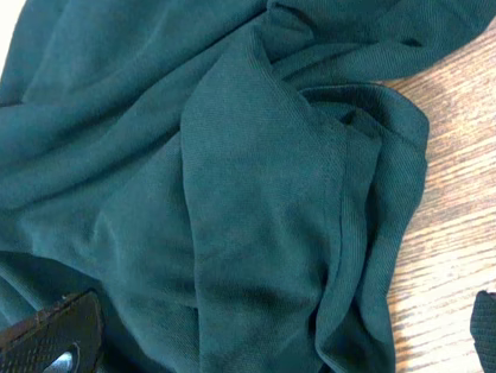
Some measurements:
Operator: How far forward, along the gripper's axis, is the garment at (x=178, y=57) from the tips of the jaws in meters? Digits only.
Robot: 0.137
Operator: Please check if the fingers are aligned to the garment at (x=178, y=57) within 0.03 meters.
Robot: No
